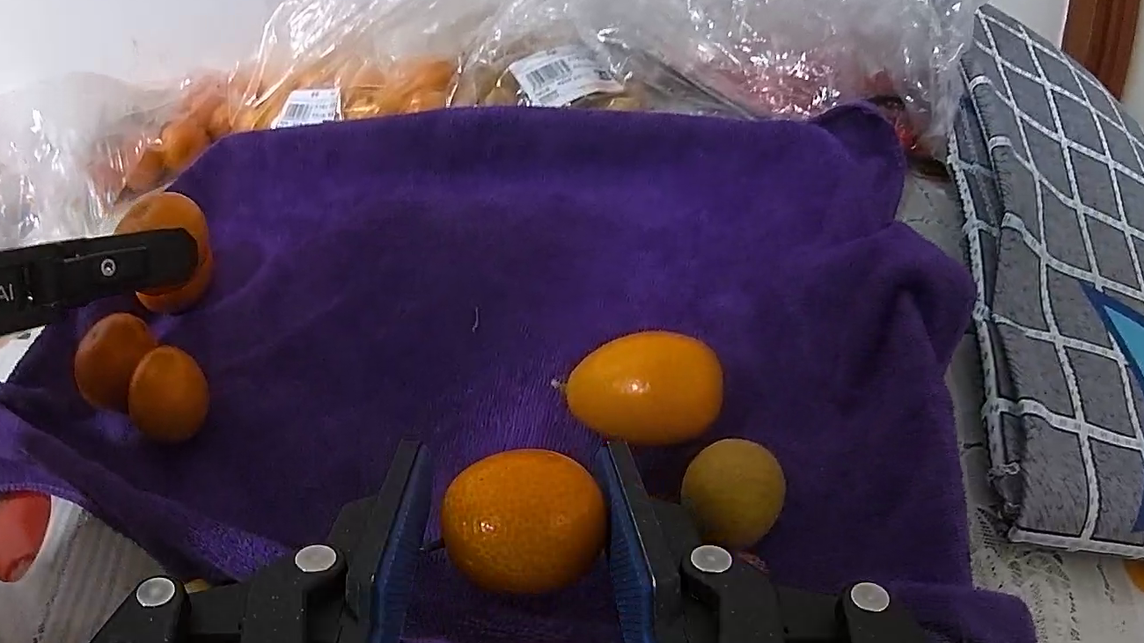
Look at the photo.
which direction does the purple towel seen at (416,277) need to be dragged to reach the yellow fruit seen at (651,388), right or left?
right

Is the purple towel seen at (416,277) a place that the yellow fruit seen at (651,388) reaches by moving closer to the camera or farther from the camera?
farther

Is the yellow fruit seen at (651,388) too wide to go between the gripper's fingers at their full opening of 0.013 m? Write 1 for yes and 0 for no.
1

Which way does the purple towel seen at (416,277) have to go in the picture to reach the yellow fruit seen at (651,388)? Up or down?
down

